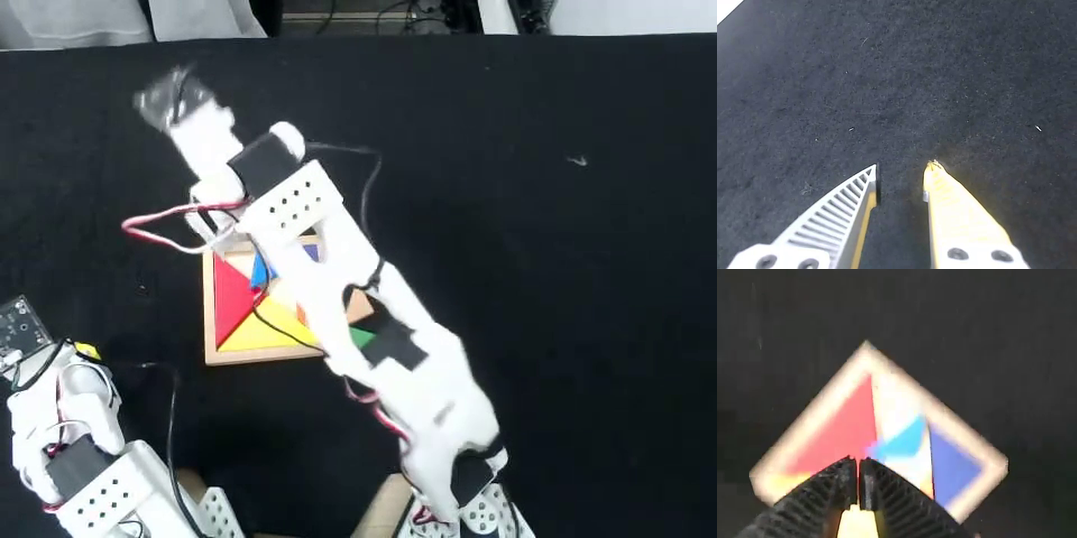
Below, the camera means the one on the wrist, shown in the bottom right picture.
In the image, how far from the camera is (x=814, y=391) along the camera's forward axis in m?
0.23

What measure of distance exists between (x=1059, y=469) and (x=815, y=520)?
0.21 m

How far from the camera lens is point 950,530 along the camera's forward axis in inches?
3.65

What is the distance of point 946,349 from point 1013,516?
13.2cm

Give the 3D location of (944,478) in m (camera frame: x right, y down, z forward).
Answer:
(0.033, 0.054, 0.246)

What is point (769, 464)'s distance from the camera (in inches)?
9.25

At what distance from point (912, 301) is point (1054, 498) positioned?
0.568ft

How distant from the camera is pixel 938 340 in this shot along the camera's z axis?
0.24 metres

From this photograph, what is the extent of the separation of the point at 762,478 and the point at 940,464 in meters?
0.13

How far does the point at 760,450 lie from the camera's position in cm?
23.8

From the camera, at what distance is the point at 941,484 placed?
24.6 centimetres

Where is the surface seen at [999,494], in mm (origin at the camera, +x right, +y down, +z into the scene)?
(74, 66, 253)

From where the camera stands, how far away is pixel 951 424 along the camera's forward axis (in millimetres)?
243

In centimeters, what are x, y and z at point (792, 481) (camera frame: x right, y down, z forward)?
(-7.3, 5.5, 23.7)

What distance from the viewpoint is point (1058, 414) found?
247 millimetres

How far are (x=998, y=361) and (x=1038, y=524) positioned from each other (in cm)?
12.4

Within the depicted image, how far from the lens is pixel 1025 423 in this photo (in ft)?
0.81

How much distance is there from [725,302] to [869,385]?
4.25 inches
